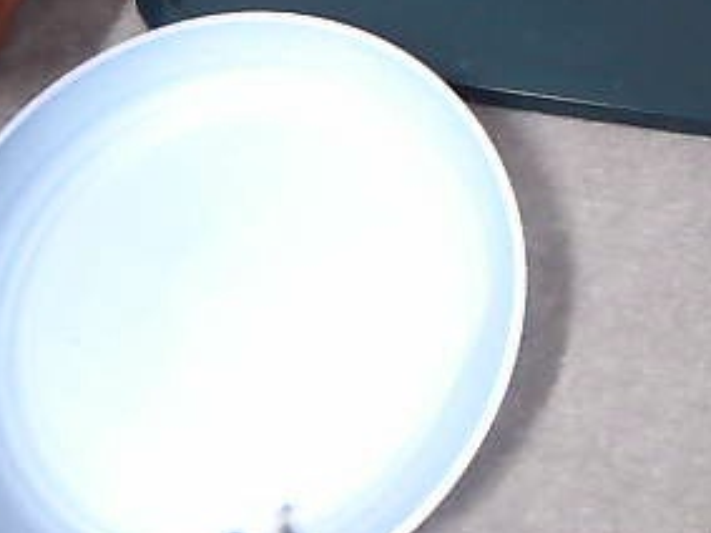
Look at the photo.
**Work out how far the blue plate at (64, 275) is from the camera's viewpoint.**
about 38 cm

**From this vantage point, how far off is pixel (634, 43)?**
about 36 cm

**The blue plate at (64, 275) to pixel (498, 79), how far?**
about 16 cm

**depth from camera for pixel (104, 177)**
about 39 cm

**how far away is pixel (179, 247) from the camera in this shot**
about 38 cm

